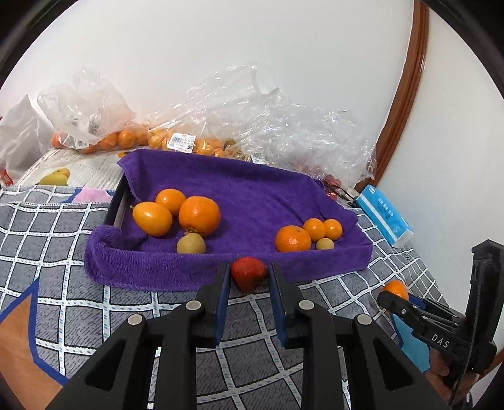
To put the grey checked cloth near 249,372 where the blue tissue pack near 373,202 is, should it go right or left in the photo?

right

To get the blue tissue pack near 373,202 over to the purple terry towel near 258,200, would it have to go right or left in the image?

left

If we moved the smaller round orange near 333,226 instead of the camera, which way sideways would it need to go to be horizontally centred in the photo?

left

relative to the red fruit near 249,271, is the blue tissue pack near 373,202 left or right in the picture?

right

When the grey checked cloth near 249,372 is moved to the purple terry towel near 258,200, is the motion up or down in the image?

up

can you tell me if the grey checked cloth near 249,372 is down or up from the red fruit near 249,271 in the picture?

down

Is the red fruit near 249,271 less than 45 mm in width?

yes

